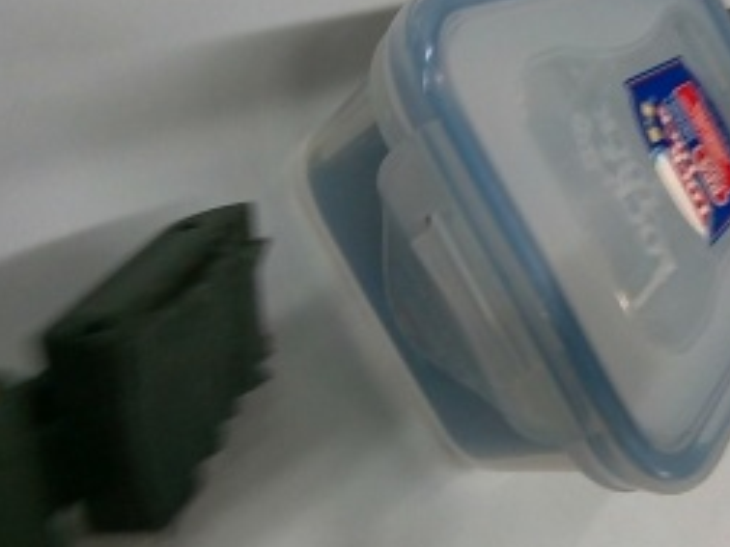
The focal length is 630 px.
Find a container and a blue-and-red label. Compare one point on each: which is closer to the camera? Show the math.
Container: at (557, 183), depth ≈ 10.0 cm
Blue-and-red label: at (699, 166), depth ≈ 13.0 cm
Comparison: 10.0 < 13.0
Closer: container
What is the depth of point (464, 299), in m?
0.095
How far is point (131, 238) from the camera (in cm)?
10.6
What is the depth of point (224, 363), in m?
0.079
